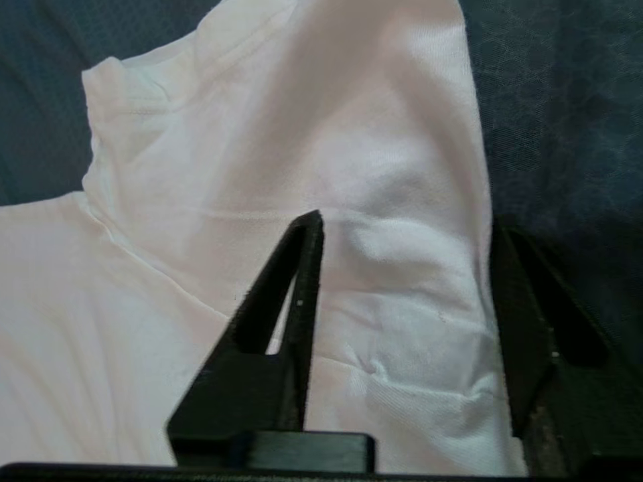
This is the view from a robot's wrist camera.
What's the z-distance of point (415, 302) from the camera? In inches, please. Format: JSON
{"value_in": 4.4}
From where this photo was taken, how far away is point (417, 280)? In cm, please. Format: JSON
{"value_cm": 11.1}
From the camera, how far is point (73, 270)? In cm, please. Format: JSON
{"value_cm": 26.5}
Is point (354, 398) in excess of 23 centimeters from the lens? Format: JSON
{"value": false}
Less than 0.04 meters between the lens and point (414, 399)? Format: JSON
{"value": false}
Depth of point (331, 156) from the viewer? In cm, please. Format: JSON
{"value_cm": 14.2}
